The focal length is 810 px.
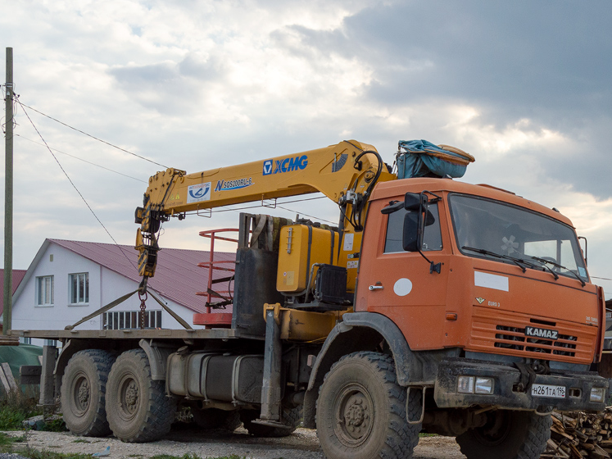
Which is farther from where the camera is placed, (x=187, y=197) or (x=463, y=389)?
(x=187, y=197)

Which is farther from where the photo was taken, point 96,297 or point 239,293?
point 96,297

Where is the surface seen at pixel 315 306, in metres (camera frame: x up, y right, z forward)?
(-0.90, 0.11, 9.57)

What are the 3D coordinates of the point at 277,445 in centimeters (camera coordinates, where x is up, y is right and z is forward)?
(-323, -43, 1215)

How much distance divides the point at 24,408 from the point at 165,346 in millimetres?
4482

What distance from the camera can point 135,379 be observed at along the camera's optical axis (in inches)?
467

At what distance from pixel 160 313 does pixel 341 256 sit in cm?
1973

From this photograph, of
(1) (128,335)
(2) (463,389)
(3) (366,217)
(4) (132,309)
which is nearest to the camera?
(2) (463,389)

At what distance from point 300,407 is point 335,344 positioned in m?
2.14

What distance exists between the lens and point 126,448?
10.9 m

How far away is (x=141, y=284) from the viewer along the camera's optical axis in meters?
13.2

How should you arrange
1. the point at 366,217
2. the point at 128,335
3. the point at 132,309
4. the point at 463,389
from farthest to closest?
the point at 132,309 → the point at 128,335 → the point at 366,217 → the point at 463,389

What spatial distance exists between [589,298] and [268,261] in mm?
3955

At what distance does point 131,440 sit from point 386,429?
5.01 meters

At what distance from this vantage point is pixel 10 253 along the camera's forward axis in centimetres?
2021

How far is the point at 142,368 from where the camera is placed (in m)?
11.7

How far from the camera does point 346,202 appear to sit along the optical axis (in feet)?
32.4

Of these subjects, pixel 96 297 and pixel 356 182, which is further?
pixel 96 297

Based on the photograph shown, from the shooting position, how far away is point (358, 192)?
9.86m

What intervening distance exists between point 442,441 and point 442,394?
6.10 metres

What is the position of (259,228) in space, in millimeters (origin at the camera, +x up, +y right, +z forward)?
(15, -595, 10457)

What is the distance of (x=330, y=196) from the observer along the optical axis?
10346mm

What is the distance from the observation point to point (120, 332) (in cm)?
1232
